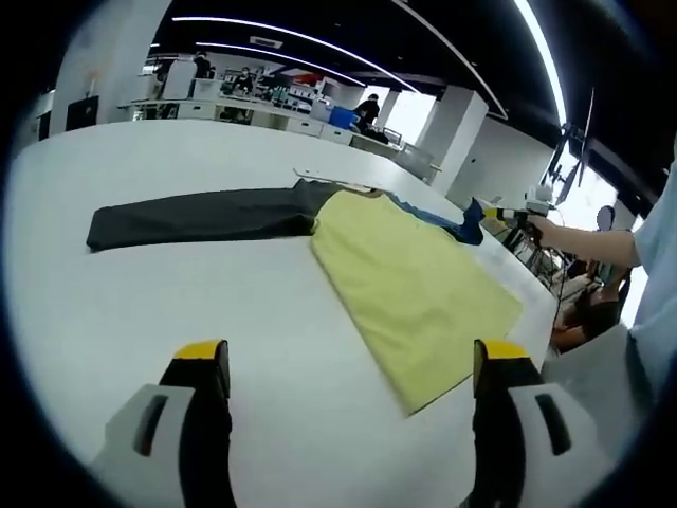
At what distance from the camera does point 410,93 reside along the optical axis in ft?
15.36

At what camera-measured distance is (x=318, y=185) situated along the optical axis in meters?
0.42

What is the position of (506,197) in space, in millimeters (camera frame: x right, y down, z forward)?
(3222, -1063, 3656)

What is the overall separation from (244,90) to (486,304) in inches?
198.47

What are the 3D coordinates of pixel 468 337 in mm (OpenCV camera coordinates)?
(146, 107, 230)

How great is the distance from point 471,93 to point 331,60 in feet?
12.56

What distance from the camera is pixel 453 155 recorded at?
360.6cm

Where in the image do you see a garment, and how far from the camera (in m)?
[413, 280], 0.283 m

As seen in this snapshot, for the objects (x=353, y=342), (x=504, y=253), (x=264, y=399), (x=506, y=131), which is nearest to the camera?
(x=264, y=399)

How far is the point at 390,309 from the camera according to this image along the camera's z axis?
8.89 inches

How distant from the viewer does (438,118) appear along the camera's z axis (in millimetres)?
3553

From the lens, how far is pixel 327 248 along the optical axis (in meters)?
0.27

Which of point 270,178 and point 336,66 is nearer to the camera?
point 270,178

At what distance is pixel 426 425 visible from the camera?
0.418ft

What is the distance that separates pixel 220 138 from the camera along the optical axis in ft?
1.74

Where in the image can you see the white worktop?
(159, 307)

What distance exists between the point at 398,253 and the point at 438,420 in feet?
0.78

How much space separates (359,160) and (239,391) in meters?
0.87

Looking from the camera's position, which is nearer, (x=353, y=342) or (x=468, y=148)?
(x=353, y=342)
